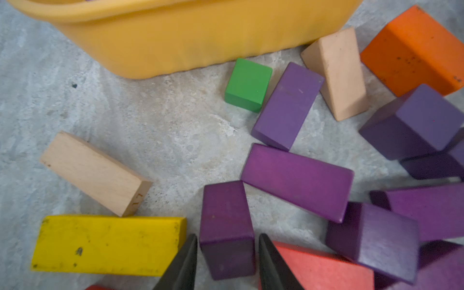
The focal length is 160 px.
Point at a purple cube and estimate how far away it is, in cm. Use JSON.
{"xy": [279, 123], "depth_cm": 11.3}
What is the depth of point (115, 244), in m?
0.099
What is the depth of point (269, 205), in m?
0.116
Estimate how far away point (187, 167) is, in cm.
12.3
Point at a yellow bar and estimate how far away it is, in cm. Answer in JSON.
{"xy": [83, 244], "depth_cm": 10.0}
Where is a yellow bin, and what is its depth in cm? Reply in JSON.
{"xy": [147, 38], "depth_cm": 9.7}
